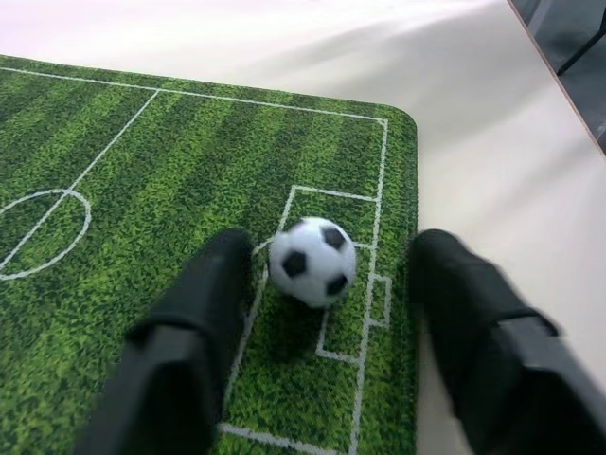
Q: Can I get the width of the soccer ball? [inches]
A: About 0.9 in, judging by the image.
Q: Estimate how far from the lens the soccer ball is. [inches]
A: I'd say 3.5 in.
